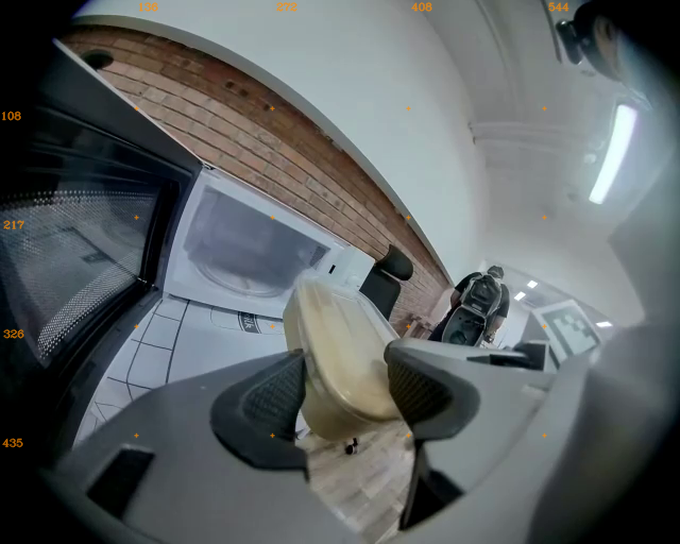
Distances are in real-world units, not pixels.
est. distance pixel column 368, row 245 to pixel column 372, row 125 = 694 millimeters.
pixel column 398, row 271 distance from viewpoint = 1049 millimeters.
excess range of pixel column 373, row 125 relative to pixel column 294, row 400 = 526 millimeters.
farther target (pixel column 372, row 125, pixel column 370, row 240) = Pixel column 370, row 240.
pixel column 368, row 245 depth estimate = 1059 millimeters.
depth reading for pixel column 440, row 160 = 959 millimeters.
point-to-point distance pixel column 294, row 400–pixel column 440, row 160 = 1483 millimeters.
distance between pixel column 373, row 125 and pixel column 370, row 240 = 664 millimeters.
